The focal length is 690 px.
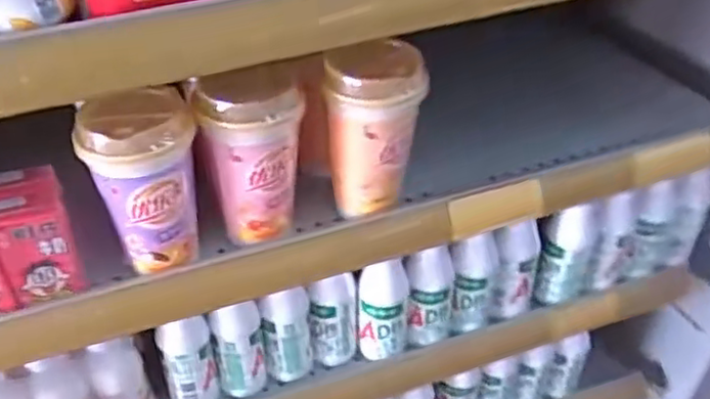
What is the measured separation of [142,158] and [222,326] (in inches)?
8.43

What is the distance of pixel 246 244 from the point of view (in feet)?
1.81

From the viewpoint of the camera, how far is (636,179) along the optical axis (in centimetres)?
67.2

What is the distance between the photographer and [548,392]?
35.48 inches

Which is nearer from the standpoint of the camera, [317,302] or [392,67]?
[392,67]

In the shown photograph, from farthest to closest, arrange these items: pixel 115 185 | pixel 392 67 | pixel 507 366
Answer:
pixel 507 366
pixel 392 67
pixel 115 185

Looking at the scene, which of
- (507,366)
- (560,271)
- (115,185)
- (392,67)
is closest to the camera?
(115,185)

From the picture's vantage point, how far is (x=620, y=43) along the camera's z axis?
892 millimetres

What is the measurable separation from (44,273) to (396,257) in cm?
30.5

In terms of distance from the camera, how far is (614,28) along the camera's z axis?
89.5 cm

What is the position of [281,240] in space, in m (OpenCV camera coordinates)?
(-0.061, 0.035, 0.565)

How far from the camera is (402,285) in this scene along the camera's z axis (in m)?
0.66

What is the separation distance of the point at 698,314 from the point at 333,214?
53.8 centimetres

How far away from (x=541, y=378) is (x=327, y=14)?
58.6 cm

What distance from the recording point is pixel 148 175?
467 mm

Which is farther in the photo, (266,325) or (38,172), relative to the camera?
(266,325)

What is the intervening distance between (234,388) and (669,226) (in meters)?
0.49

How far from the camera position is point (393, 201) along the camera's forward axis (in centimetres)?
56.7

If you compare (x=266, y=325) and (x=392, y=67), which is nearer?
(x=392, y=67)

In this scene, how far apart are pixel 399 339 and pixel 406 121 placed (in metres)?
0.26

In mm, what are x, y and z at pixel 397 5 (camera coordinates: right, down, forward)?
(27, -129, 480)

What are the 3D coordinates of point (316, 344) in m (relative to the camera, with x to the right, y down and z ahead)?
(-0.040, 0.149, 0.691)

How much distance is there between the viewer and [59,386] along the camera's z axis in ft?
1.88
